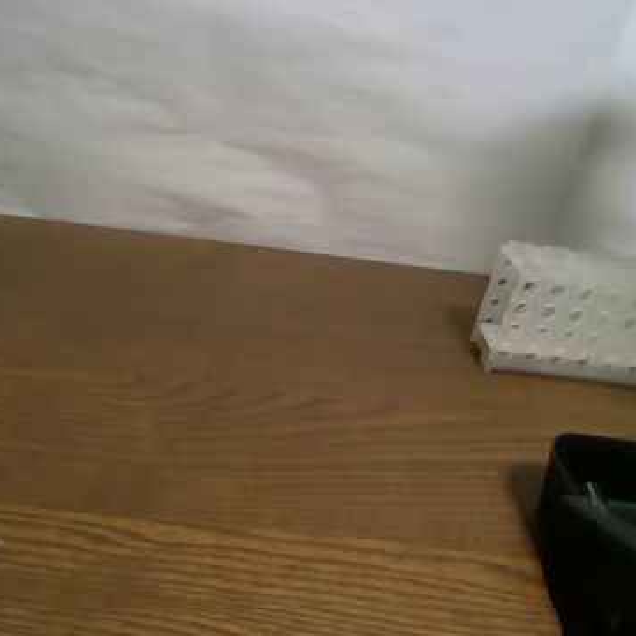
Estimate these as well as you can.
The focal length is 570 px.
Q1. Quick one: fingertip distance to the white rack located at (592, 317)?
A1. It's 0.444 m.

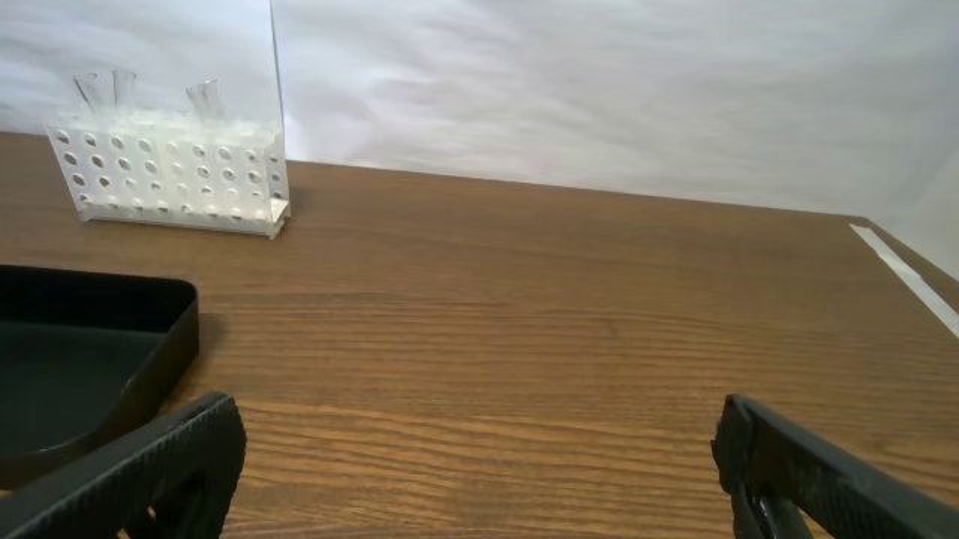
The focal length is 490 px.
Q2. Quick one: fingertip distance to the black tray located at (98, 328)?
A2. It's 0.352 m.

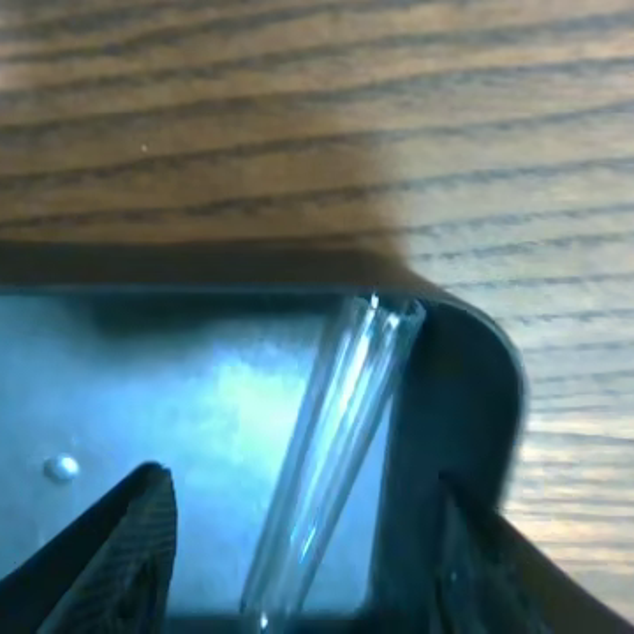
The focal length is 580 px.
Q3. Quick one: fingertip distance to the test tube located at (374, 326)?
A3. It's 0.045 m.

